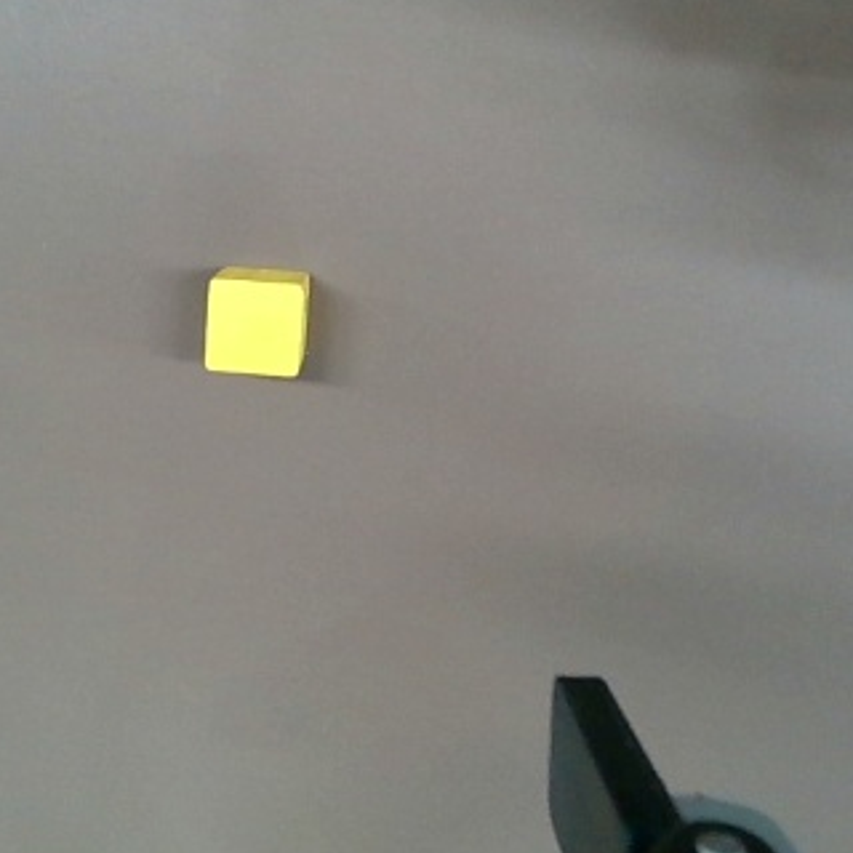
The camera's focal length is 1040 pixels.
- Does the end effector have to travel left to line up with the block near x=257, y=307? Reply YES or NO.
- YES
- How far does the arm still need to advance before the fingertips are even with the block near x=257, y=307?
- 14.9 in
